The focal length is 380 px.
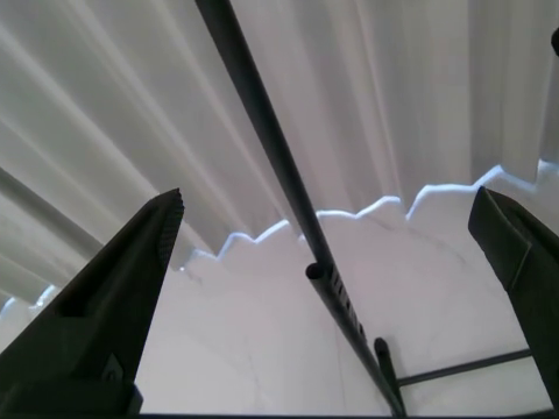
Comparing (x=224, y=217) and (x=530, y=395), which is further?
(x=224, y=217)

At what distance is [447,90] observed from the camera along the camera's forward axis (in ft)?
3.258

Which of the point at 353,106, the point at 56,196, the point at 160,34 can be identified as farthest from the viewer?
the point at 56,196

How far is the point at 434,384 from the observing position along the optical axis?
97.9 centimetres

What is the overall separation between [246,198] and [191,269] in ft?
1.320

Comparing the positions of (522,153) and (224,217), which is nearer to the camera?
(522,153)

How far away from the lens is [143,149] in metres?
1.116

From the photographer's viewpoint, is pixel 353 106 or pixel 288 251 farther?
pixel 288 251

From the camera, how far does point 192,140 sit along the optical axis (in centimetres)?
109.9

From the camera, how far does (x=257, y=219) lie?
1408 millimetres

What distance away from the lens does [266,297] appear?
4.321 ft

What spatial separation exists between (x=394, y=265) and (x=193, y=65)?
2.787 ft

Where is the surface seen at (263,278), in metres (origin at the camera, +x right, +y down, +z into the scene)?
(-0.055, 0.250, 1.365)

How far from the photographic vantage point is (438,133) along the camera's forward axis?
110.7 centimetres

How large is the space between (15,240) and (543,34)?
1720 millimetres

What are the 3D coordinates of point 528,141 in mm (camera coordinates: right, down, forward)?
(759, -208, 1113)

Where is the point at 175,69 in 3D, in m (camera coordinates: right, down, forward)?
(-0.250, -0.338, 0.921)

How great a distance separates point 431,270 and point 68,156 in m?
1.147

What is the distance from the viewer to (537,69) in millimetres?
944

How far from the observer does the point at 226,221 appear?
142.6 cm

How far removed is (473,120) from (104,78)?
1009 millimetres

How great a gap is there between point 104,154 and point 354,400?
99.7 centimetres

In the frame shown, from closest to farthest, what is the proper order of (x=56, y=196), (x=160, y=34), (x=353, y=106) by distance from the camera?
(x=160, y=34) → (x=353, y=106) → (x=56, y=196)
